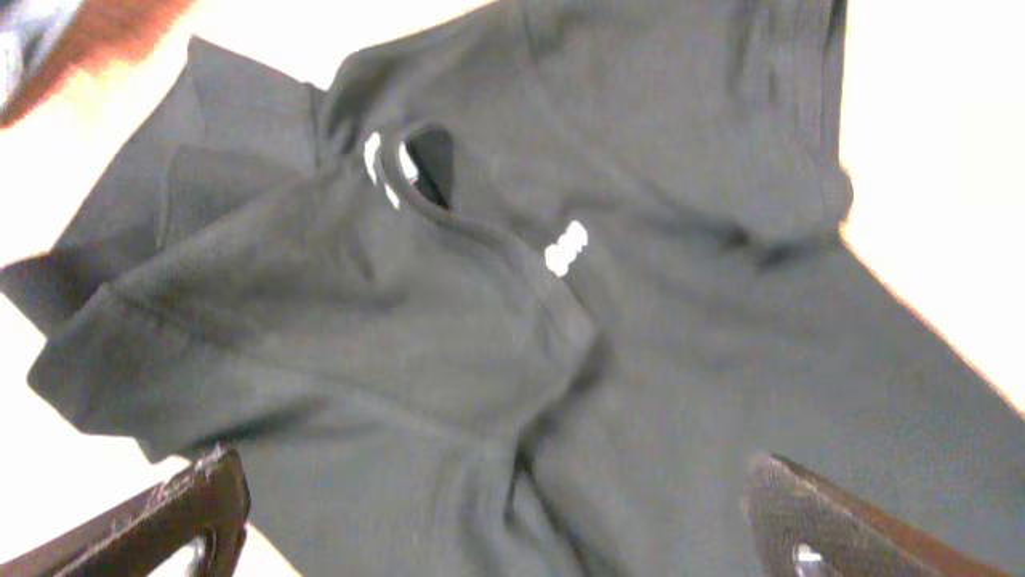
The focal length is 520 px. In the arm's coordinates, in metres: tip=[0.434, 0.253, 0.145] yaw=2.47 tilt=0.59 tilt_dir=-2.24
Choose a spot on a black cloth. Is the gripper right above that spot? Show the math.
Black cloth: at (497, 417)
Where the gripper would land: (509, 412)
Offset right in the image ≈ -0.006 m
Offset up in the image ≈ -0.002 m
Image right, in the arm's axes = (cos(yaw), sin(yaw)) = (cos(2.47), sin(2.47)) = (-0.783, 0.622)
Image up, in the arm's axes = (-sin(yaw), cos(yaw)) = (-0.622, -0.783)
Move = offset right * image right + offset up * image up = -0.006 * (-0.783, 0.622) + (-0.002) * (-0.622, -0.783) = (0.006, -0.002) m
Goal = tip + move = (0.434, 0.253) + (0.006, -0.002) = (0.440, 0.251) m
Distance to move = sqrt(0.006^2 + (-0.002)^2) = 0.006 m
Lined up (within 0.02 m)? 0.006 < 0.02, so yes
